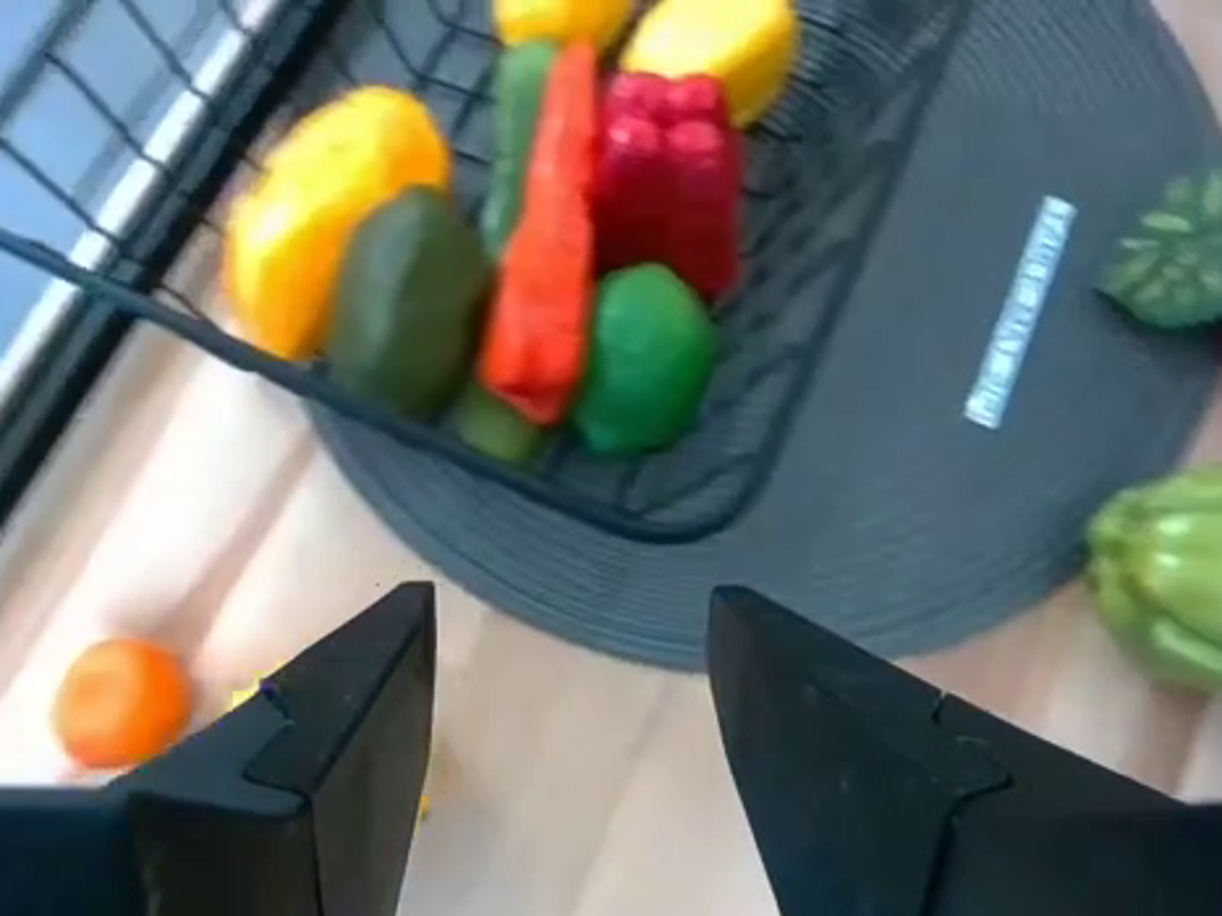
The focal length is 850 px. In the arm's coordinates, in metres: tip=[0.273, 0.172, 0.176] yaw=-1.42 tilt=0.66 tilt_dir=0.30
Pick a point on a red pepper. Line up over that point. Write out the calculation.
Red pepper: pixel (542, 302)
Where the gripper would land: (605, 699)
Offset right in the picture: about -0.014 m
Offset up in the picture: about 0.115 m
Picture right, in the arm's axes = (cos(yaw), sin(yaw)) = (cos(-1.42), sin(-1.42)) = (0.150, -0.989)
Picture up, in the arm's axes = (-sin(yaw), cos(yaw)) = (0.989, 0.150)
Move = offset right * picture right + offset up * picture up = -0.014 * (0.150, -0.989) + 0.115 * (0.989, 0.150) = (0.112, 0.031) m
New position = tip + move = (0.273, 0.172) + (0.112, 0.031) = (0.385, 0.203) m
Length of the move = sqrt(0.112^2 + 0.031^2) = 0.116 m
Lined up to begin with (within 0.02 m)? 0.116 >= 0.02, so no
